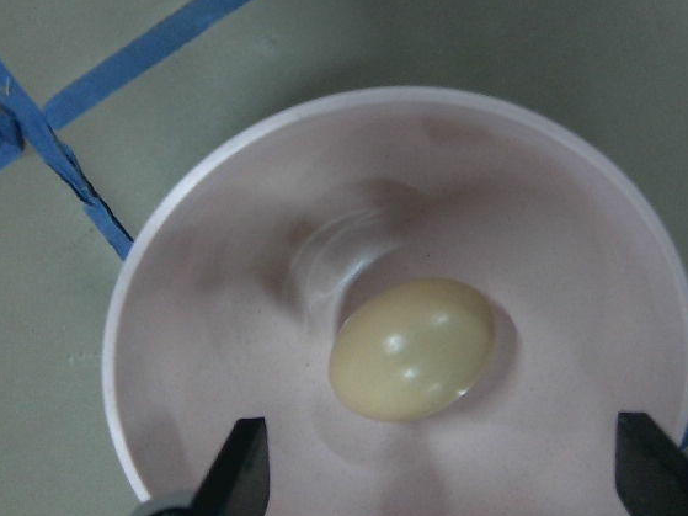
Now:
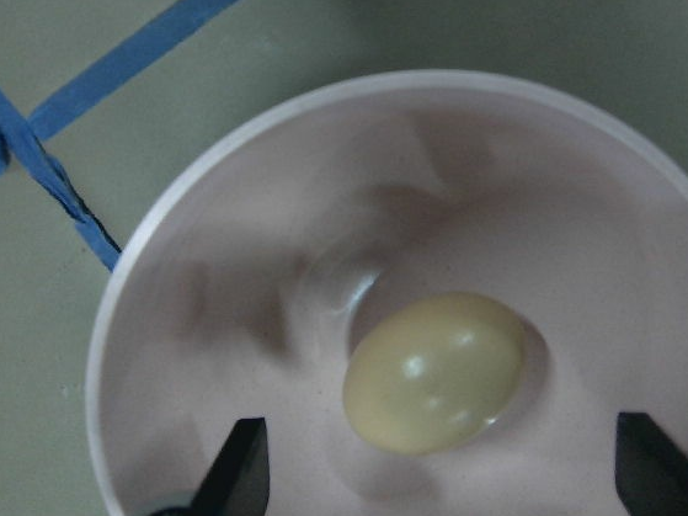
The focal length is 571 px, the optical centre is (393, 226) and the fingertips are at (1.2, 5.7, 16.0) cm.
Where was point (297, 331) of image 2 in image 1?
[288, 310]
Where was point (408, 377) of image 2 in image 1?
[388, 353]
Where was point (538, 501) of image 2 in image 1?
[502, 464]
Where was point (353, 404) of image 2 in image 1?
[338, 376]
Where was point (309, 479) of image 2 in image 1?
[296, 441]
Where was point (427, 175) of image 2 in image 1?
[411, 172]
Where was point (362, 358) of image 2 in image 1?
[347, 336]
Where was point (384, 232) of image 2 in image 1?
[370, 221]
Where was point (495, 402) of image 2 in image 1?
[466, 375]
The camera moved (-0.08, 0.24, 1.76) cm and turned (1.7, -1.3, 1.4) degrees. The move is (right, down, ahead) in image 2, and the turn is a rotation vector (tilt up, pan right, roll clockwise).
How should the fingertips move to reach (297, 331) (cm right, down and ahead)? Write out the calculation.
In image 1: (288, 310)
Lens distortion: small
With the camera's turn undone = (288, 310) rotated by (-1.7, 1.3, -1.4) degrees = (303, 329)
Parallax in x = 303 - 297 = 6 px, too small to triangulate
Estimated depth ≈ 18.5 cm
Right of the camera = (x - centre x) * depth / focal length = (297 - 393) * 18.5 / 571 = -3.1 cm
Down from the camera = (y - centre y) * depth / focal length = (331 - 226) * 18.5 / 571 = 3.4 cm
Offset = (right, down, depth) - fingertips = (-3.1, 3.4, 18.5) - (1.2, 5.7, 16.0) = (-4.3, -2.3, 2.5) cm
Between the fingers? no
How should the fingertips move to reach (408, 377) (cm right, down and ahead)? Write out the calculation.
In image 1: (388, 353)
Lens distortion: small
With the camera's turn undone = (388, 353) rotated by (-1.7, 1.3, -1.4) degrees = (404, 371)
Parallax in y = 371 - 377 = -6 px, too small to triangulate
Estimated depth ≈ 16.1 cm
Right of the camera = (x - centre x) * depth / focal length = (408 - 393) * 16.1 / 571 = 0.4 cm
Down from the camera = (y - centre y) * depth / focal length = (377 - 226) * 16.1 / 571 = 4.3 cm
Offset = (right, down, depth) - fingertips = (0.4, 4.3, 16.1) - (1.2, 5.7, 16.0) = (-0.8, -1.4, 0.1) cm
Between the fingers? maybe
